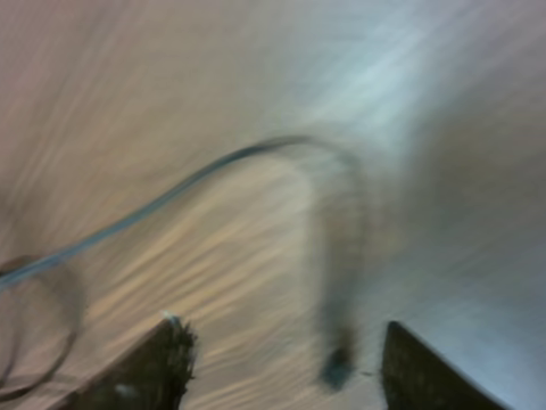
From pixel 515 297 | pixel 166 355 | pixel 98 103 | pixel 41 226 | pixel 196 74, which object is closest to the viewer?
pixel 166 355

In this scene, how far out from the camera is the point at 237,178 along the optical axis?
7.08 inches

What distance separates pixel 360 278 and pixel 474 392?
0.354ft

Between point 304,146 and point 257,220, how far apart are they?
0.141 feet

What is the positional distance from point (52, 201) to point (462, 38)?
234mm

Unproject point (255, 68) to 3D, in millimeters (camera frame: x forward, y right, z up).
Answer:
(164, -8, 61)

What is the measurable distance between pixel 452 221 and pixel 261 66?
0.105 metres

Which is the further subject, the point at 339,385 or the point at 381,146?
the point at 339,385

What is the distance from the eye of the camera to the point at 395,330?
0.282 feet

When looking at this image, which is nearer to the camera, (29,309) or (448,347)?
(448,347)

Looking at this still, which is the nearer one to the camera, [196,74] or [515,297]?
[515,297]

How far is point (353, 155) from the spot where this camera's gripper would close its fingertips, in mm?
88

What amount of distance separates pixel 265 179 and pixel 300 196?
0.062ft

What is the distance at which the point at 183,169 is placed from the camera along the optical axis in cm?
19.0

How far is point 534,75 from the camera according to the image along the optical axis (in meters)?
0.126

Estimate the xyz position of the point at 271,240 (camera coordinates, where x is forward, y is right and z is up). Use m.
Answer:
(0.180, -0.001, -0.017)

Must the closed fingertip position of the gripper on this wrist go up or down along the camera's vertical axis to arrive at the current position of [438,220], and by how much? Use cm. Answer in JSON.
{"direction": "up", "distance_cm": 2.8}

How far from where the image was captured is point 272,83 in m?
0.163

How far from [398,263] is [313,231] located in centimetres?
4.0

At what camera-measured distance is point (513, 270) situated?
0.142 meters

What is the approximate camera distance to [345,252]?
0.167 m

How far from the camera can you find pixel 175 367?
77 millimetres

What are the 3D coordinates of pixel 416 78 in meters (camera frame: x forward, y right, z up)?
(0.141, 0.056, 0.050)

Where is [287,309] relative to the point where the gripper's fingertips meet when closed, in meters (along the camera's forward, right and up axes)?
(0.090, 0.003, -0.018)

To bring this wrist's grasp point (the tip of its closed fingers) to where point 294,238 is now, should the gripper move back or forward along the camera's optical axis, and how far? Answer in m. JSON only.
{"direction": "forward", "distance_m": 0.080}

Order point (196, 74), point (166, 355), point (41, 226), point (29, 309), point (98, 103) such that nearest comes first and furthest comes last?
point (166, 355) < point (196, 74) < point (98, 103) < point (41, 226) < point (29, 309)

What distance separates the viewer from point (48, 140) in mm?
221
